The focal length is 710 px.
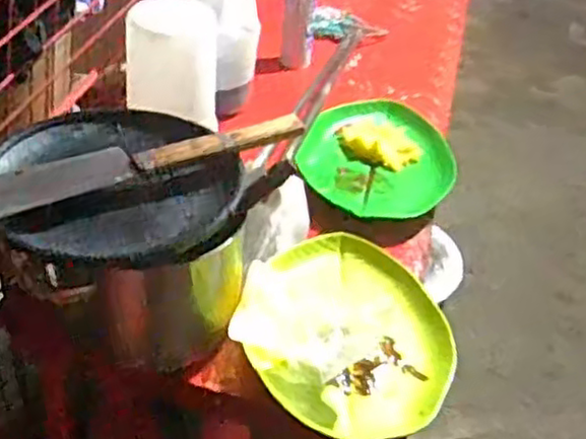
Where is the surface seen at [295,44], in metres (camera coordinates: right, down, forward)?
(0.002, -0.373, 1.572)

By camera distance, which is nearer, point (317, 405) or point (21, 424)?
point (317, 405)

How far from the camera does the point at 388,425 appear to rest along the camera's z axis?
2.698ft

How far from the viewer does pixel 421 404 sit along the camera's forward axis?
85.7 centimetres

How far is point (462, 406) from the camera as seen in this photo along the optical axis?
6.894 ft

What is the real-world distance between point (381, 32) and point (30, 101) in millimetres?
1012

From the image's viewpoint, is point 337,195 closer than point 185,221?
No

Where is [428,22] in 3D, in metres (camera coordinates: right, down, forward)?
(0.336, -0.491, 1.881)

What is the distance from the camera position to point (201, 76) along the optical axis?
46.37 inches

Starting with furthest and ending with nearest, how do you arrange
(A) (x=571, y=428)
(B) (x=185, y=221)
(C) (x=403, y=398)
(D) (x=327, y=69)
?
(A) (x=571, y=428)
(D) (x=327, y=69)
(C) (x=403, y=398)
(B) (x=185, y=221)

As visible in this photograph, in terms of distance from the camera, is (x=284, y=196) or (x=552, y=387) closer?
(x=284, y=196)

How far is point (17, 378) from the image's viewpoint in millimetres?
1129

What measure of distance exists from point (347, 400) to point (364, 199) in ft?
1.410

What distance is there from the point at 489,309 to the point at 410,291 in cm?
142.6

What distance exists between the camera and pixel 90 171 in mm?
800

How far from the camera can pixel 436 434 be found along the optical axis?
1924 millimetres

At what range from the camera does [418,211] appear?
3.824ft

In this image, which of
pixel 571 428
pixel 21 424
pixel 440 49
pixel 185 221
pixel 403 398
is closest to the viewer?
pixel 185 221

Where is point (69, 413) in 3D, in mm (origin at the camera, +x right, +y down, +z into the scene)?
(-378, 327, 1153)

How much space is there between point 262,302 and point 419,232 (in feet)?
1.019

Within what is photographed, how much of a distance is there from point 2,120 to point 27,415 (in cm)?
54.0

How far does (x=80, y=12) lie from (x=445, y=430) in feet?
4.827

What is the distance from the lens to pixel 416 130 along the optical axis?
1.366 m
